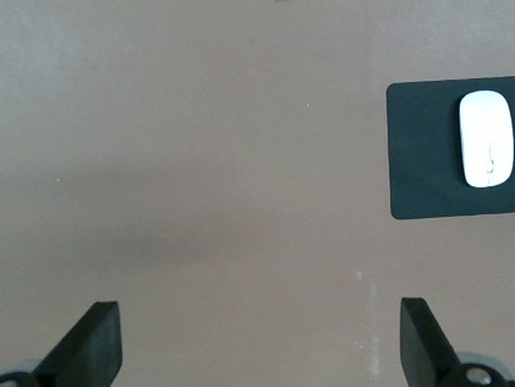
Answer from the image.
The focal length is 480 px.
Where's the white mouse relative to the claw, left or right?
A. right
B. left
A. right
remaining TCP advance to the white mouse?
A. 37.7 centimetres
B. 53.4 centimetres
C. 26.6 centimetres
A. 37.7 centimetres
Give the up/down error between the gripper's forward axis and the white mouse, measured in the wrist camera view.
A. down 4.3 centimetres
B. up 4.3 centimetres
B. up 4.3 centimetres
